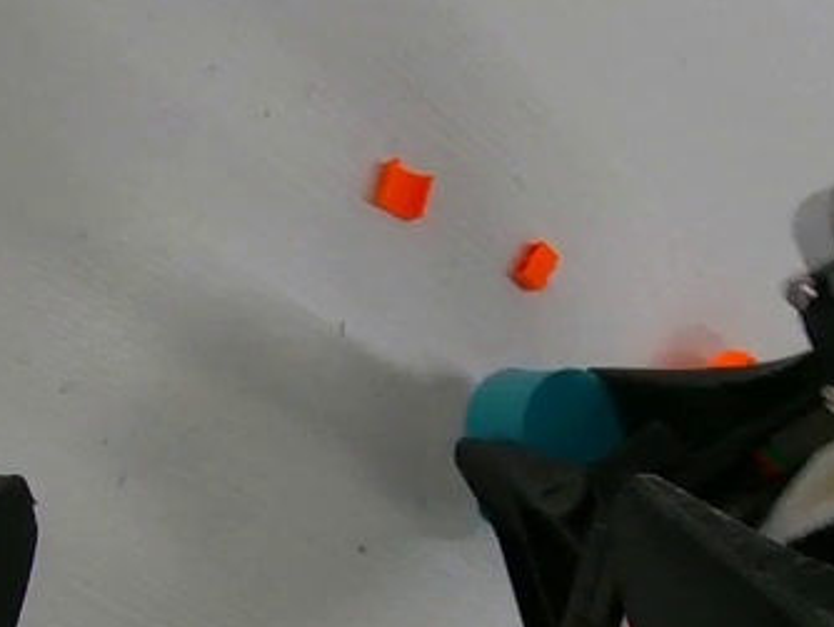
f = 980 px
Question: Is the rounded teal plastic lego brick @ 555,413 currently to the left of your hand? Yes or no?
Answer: no

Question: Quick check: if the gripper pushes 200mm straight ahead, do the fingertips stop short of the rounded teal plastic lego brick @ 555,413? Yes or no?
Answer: no

